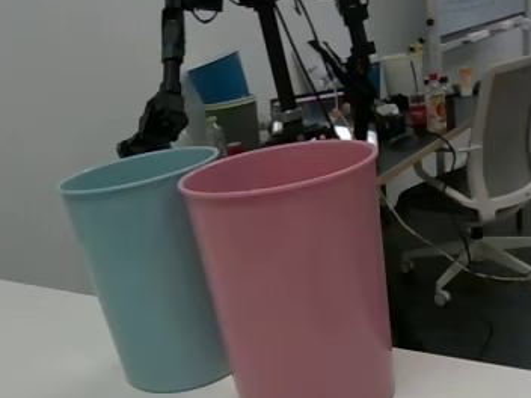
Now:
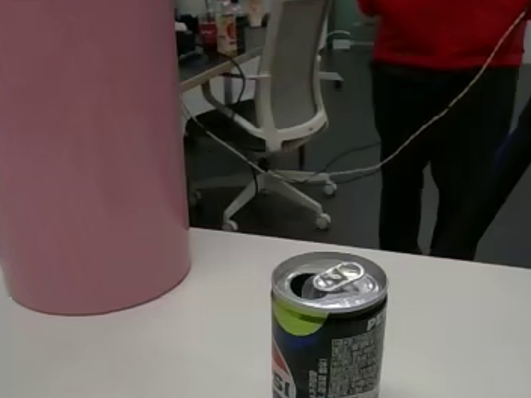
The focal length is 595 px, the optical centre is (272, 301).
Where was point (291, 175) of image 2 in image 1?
[507, 241]
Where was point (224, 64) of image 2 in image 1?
[434, 142]
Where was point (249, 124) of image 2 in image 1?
[461, 195]
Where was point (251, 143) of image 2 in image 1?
[463, 214]
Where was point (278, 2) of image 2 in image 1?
[488, 76]
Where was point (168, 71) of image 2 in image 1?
[372, 233]
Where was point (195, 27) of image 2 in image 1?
[405, 108]
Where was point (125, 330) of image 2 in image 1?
out of view
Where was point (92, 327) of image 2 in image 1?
out of view
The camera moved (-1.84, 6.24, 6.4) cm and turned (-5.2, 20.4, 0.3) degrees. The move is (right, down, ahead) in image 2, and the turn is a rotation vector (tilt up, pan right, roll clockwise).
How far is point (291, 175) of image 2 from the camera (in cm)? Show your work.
In image 1: (507, 241)
Lens distortion: small
With the camera's turn undone = (507, 241) rotated by (5.2, -20.4, -0.3) degrees = (285, 191)
Shift in y = 191 - 175 = 16 px
Pixels from centre = 191 - 301 = -110 px
Depth = (focal length · move down - pixels from centre · move ahead) / shift = (595 · 6.24 - (-110) · 6.4) / 16 = (3712.8 - (-704)) / 16 = 4416.8 / 16 = 276.1 cm
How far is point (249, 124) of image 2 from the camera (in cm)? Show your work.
In image 1: (461, 195)
Lens distortion: small
With the camera's turn undone = (461, 195) rotated by (5.2, -20.4, -0.3) degrees = (244, 144)
Shift in y = 144 - 124 = 20 px
Pixels from centre = 144 - 301 = -157 px
Depth = (focal length · move down - pixels from centre · move ahead) / shift = (595 · 6.24 - (-157) · 6.4) / 20 = (3712.8 - (-1004.8)) / 20 = 4717.6 / 20 = 235.9 cm
